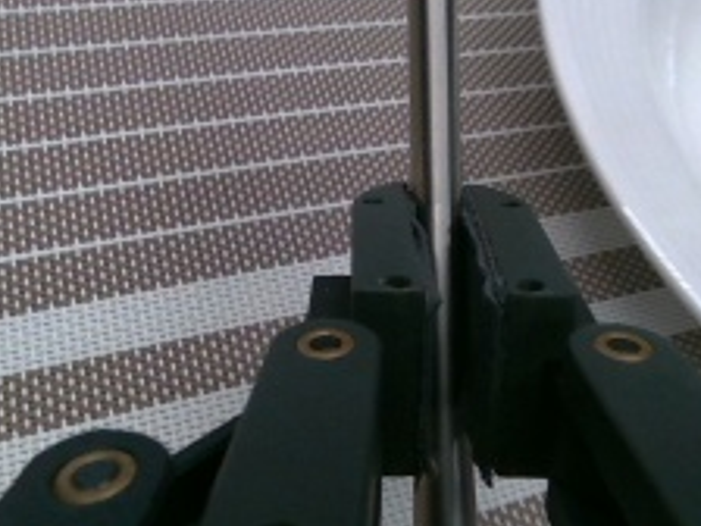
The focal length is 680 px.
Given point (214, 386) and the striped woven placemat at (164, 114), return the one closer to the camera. point (214, 386)
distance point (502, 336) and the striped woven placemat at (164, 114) 10.5 cm
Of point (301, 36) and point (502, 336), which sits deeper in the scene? point (301, 36)
